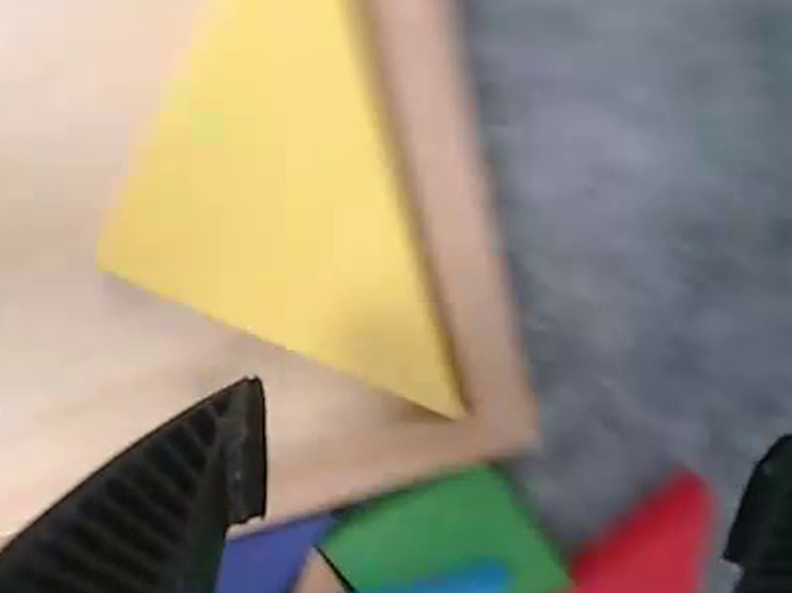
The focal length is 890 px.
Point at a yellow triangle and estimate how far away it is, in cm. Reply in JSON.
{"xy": [279, 174], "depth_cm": 14.8}
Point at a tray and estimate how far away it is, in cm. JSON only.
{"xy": [409, 95], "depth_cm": 14.1}
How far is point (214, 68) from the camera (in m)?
0.141
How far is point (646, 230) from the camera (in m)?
0.158
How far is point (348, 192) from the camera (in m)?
0.149
